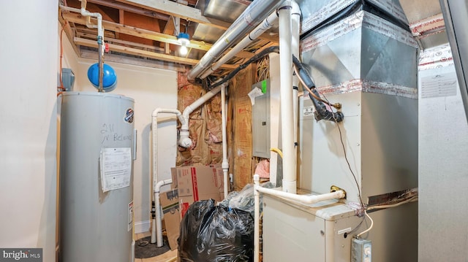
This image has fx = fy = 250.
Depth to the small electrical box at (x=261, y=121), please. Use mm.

2338

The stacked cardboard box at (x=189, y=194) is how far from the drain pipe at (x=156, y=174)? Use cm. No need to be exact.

42

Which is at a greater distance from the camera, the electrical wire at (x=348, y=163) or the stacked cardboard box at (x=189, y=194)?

stacked cardboard box

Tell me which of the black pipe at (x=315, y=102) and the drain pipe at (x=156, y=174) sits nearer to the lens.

black pipe

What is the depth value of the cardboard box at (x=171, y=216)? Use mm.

2611

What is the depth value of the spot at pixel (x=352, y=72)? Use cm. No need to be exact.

131

